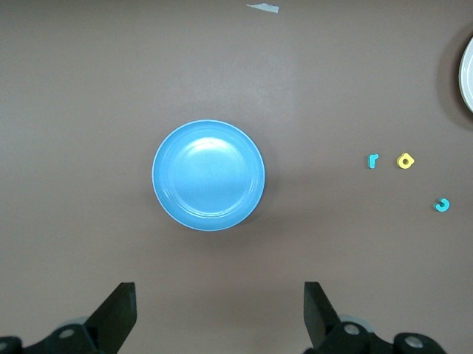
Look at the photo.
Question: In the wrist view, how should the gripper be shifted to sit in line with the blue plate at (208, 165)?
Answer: Left: 46 millimetres / up: 57 millimetres

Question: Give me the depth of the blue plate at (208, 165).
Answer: 521 millimetres

